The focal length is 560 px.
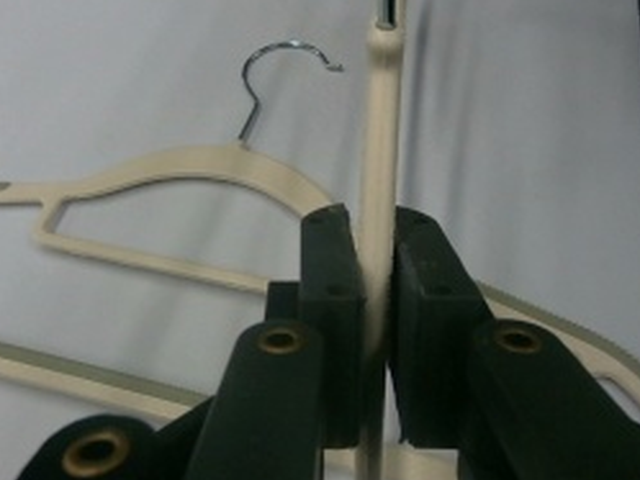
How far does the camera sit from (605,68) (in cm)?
29.8

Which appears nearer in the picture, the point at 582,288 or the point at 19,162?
the point at 582,288

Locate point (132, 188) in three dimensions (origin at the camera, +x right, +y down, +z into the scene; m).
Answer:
(-0.090, -0.025, 0.266)

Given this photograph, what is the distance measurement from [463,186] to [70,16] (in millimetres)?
254

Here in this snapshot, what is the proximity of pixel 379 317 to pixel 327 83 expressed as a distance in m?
0.229

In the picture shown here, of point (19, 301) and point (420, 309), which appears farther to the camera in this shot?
point (19, 301)

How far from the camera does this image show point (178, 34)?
319 mm

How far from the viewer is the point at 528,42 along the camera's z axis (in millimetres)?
310

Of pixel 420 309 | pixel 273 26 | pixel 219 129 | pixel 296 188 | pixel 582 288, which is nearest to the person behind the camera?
pixel 420 309

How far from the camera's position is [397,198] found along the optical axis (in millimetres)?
259

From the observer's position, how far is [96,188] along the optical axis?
0.263 metres

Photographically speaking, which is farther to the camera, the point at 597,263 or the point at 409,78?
the point at 409,78

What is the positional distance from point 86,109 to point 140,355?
0.471 feet

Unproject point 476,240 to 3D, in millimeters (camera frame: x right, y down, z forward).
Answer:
(69, 0, 247)

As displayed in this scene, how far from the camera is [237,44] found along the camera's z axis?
31.4 centimetres

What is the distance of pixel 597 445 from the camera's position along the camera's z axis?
55 mm

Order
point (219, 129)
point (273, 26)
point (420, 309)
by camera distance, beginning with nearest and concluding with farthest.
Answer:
point (420, 309) → point (219, 129) → point (273, 26)

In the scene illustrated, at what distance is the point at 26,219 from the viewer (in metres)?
0.259

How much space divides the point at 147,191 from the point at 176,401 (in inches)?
4.08

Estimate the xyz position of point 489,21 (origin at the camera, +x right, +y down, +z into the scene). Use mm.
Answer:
(99, -127, 318)

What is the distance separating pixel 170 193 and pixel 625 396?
21.0cm

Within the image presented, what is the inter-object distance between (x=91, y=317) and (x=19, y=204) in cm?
7.5

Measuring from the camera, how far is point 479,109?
0.285 meters
